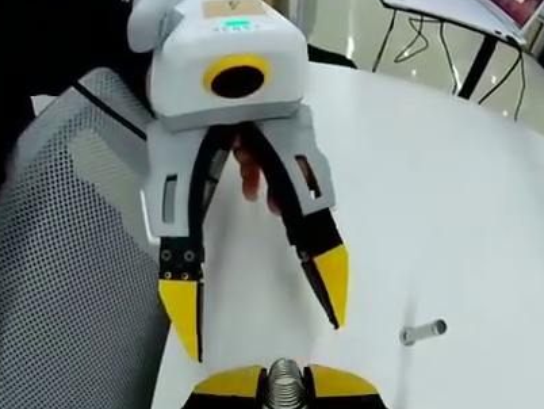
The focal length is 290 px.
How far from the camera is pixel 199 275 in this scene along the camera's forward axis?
142 millimetres

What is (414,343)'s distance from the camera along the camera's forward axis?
0.680 ft

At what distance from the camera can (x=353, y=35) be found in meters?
2.086

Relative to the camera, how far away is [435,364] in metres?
0.194

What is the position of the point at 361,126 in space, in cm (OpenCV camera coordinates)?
(11.5, -10.3, 35.1)

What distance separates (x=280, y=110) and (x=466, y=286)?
24.5 centimetres

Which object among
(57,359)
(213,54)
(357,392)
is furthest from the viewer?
(57,359)

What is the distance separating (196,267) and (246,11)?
0.406ft

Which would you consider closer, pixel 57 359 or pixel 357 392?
pixel 357 392

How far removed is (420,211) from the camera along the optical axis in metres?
0.280

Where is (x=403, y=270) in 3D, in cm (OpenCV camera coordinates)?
(12.5, 5.9, 24.5)

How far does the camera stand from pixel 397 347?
0.678 feet

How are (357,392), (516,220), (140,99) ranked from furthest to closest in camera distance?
(516,220) > (140,99) > (357,392)

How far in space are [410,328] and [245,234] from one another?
17.6cm

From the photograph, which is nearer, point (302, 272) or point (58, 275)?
point (58, 275)

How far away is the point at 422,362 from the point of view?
197mm

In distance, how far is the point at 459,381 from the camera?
18.2 cm

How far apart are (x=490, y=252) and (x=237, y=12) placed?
32.5 cm

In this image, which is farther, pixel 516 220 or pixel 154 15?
pixel 516 220

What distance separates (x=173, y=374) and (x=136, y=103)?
0.770ft

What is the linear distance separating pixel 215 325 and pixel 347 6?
2.705 meters

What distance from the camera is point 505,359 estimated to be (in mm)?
186

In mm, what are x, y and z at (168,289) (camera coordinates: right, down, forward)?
(-53, 42, 135)
